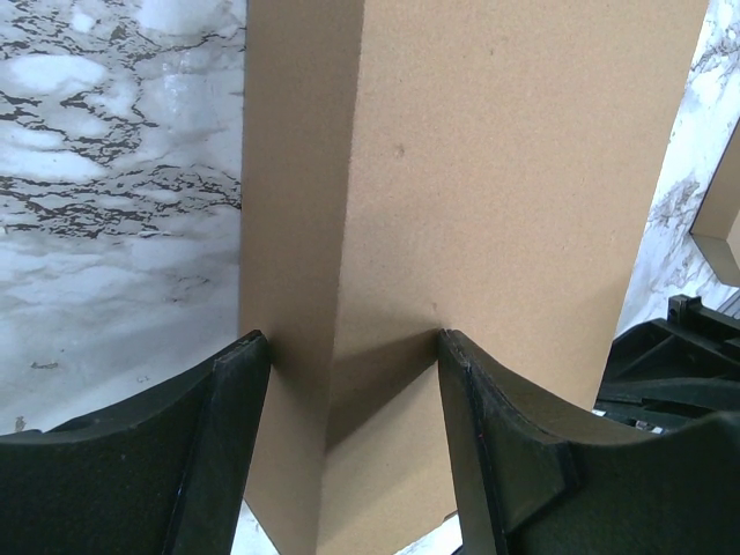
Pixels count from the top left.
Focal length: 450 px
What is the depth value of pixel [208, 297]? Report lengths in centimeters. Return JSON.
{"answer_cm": 15.9}
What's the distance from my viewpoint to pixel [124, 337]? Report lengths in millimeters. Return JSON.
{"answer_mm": 145}
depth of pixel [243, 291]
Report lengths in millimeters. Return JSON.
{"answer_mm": 161}
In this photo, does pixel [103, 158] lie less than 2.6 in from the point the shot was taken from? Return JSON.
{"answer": false}
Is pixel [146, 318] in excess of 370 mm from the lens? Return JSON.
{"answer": false}
